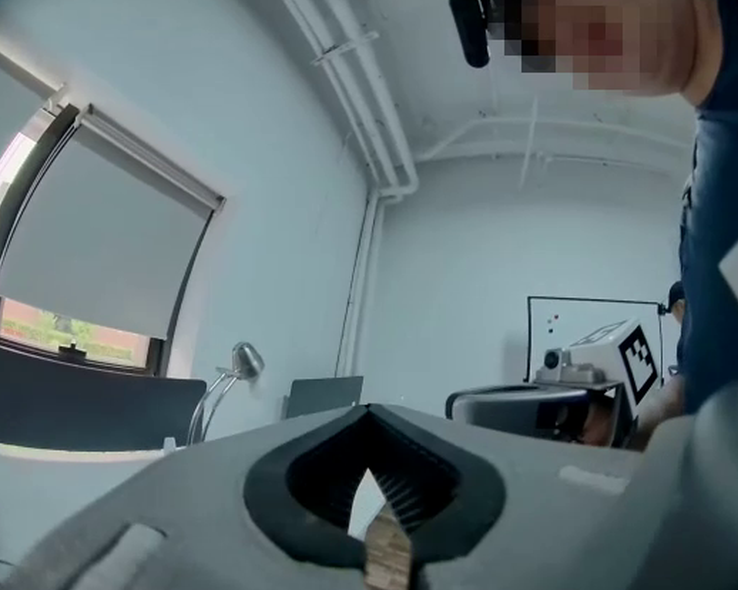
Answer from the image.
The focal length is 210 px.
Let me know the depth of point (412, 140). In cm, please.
215.6 centimetres
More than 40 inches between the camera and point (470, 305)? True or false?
true
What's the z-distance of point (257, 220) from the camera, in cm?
92.2 centimetres
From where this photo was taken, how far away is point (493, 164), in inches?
79.5 inches
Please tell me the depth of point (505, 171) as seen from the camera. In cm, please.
194.9 centimetres
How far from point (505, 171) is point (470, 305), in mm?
1619 millimetres
